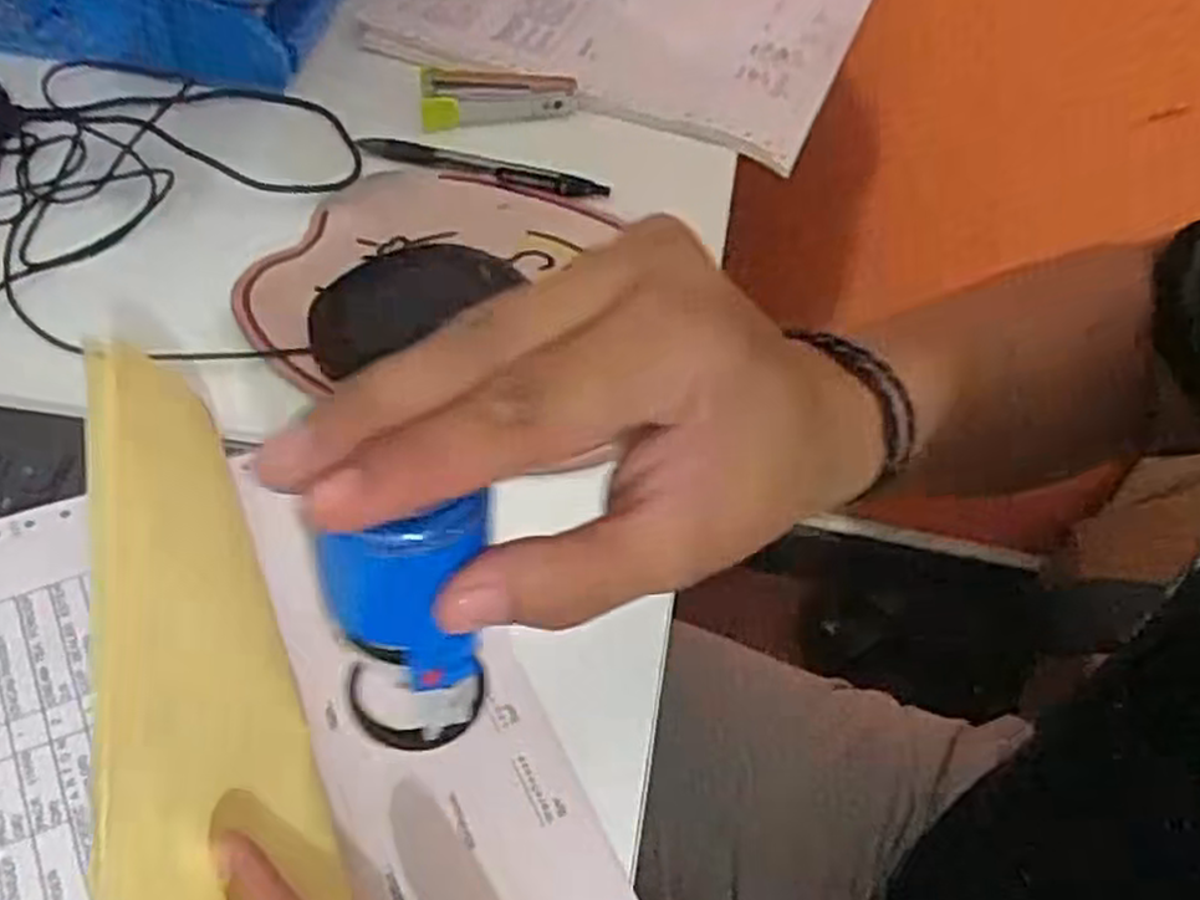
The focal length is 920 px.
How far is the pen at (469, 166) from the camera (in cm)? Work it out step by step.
Edge pixels: (358, 143), (608, 196)
Real size across the line of sight ≈ 14.2 cm
Size in the image = √((608 - 358)² + (196 - 143)²) = 256 px
Depth = focal length · real size / size in the image = 920 · 14.2 / 256 = 51.0 cm
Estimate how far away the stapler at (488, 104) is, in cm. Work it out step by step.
Edge pixels: (419, 100), (575, 100)
Real size across the line of sight ≈ 9.2 cm
Size in the image = 575 - 419 = 156 px
Depth = focal length · real size / size in the image = 920 · 9.2 / 156 = 54.3 cm
